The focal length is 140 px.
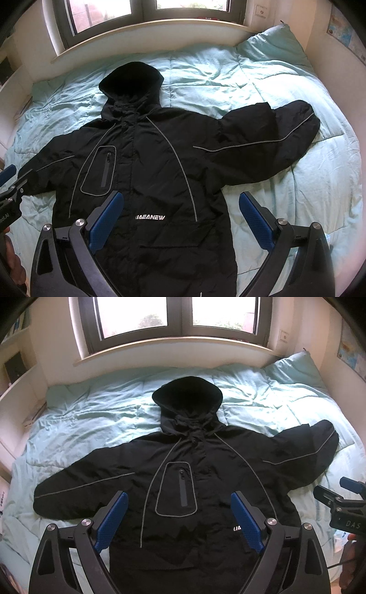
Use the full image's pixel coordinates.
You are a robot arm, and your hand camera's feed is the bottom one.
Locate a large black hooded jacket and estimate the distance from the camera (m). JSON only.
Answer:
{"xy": [206, 471], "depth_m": 0.421}

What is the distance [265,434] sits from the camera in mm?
489

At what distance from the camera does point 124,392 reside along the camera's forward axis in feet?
2.071

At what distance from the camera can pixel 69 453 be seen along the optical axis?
454 mm

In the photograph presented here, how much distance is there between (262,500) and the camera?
35.1 cm

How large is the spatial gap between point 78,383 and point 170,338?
659 mm

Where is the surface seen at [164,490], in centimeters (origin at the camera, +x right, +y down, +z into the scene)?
(-4.6, 10.6, 38.5)

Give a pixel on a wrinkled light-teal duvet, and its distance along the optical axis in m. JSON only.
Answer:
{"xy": [91, 425], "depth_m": 0.530}

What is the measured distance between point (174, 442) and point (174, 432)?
35mm

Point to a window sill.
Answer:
[173,339]

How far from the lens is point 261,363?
65.6 centimetres

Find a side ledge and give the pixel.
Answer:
(20, 393)

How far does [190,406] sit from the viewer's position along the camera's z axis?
0.548 meters

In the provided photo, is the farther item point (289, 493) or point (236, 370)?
point (236, 370)

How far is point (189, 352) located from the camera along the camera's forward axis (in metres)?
0.641

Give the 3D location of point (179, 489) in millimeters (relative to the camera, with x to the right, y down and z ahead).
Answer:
(-3, 104, 387)

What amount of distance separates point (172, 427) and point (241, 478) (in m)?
0.289

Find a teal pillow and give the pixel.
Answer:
(295, 368)

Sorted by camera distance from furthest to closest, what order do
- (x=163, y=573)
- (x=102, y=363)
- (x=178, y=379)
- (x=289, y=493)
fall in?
(x=102, y=363) → (x=178, y=379) → (x=289, y=493) → (x=163, y=573)

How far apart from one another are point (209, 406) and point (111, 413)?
419 mm

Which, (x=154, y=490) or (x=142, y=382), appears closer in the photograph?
(x=154, y=490)

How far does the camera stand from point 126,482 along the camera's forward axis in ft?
1.279
